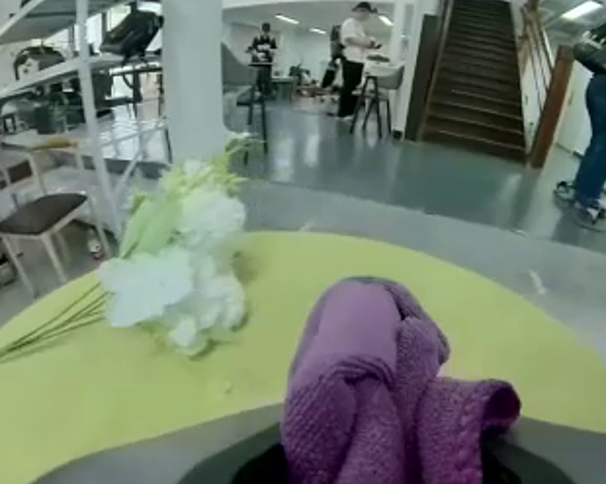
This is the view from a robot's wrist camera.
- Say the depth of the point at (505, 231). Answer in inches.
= 50.3
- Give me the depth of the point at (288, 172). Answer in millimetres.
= 1924
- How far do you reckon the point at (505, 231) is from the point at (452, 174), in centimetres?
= 87.8
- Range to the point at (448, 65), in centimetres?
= 335.1
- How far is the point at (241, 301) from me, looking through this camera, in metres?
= 0.222
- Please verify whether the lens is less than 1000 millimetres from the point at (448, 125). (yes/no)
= no
